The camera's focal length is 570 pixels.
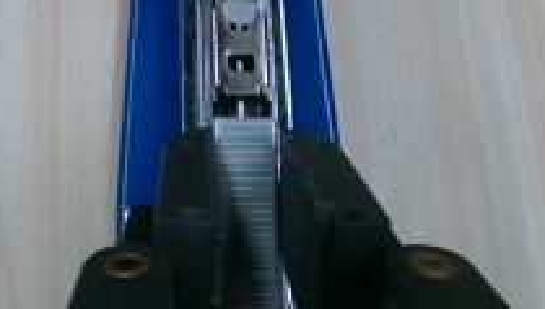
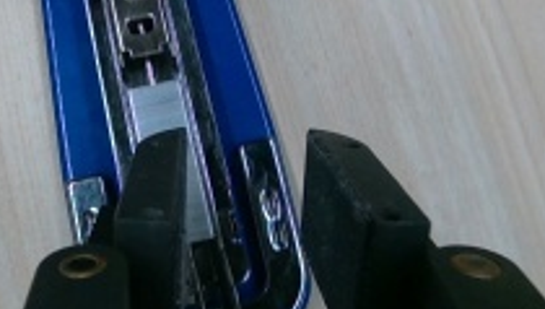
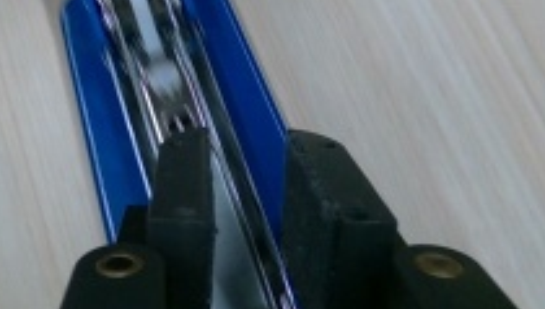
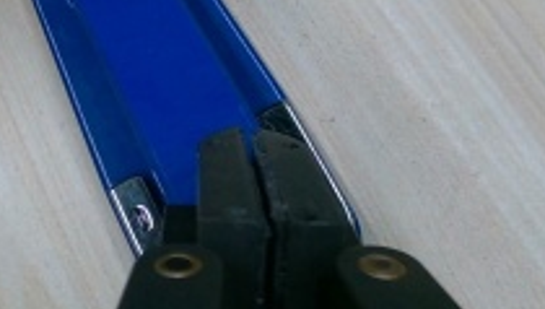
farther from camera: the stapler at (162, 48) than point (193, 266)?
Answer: Yes
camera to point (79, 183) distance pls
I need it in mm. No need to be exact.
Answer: Roughly 161 millimetres.
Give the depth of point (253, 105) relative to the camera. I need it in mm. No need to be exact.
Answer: 158 millimetres from the camera.
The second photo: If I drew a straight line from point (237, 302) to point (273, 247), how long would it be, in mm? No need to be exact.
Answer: Best guess: 18 millimetres.
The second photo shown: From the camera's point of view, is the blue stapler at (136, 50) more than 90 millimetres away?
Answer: Yes
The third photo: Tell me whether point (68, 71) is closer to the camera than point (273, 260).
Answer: No
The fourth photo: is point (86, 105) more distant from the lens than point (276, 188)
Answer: Yes
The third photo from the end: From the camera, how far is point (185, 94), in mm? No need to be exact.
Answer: Approximately 131 millimetres.
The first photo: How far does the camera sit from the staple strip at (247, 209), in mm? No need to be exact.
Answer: About 98 millimetres from the camera.
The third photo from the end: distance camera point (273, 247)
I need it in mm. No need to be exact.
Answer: Point (273, 247) sits about 140 millimetres away.
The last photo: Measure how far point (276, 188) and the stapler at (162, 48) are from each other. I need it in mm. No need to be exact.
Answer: approx 86 millimetres
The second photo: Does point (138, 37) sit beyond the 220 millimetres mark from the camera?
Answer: No
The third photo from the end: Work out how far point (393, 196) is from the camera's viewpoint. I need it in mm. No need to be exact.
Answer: I'd say 79 millimetres.
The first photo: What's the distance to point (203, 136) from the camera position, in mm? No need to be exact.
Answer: I'd estimate 95 millimetres.
